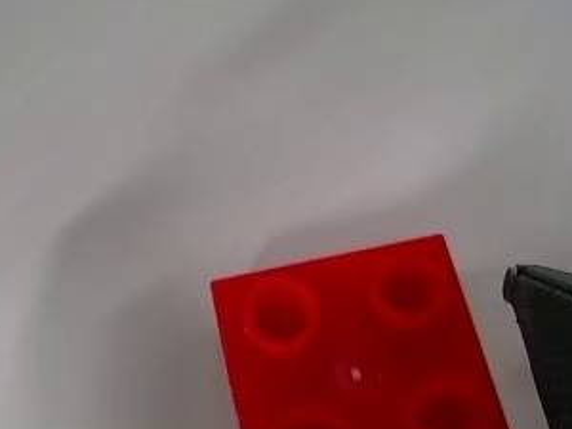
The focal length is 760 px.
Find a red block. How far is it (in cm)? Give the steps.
Pixel: (367, 403)
Edges: (238, 406), (482, 355)
Span in the image = √((482 - 238)² + (406 - 355)²) = 249 px
Real span ≈ 3.1 cm
Depth = focal length · real span / span in the image = 760 · 3.1 / 249 = 9.5 cm
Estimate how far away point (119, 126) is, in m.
0.133
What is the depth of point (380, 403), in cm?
9.1
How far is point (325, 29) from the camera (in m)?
0.138
